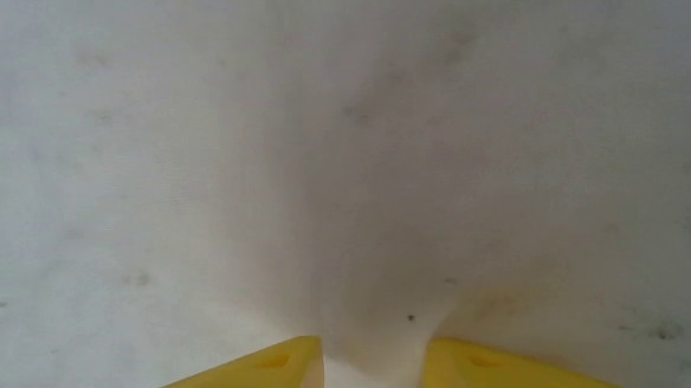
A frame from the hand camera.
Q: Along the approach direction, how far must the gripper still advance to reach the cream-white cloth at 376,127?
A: 0.008 metres.
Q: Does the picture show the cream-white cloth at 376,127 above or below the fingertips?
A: Above.
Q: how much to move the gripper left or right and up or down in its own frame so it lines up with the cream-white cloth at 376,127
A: Left 0.001 metres, up 0.046 metres.
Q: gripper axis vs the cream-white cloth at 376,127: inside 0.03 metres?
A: No.
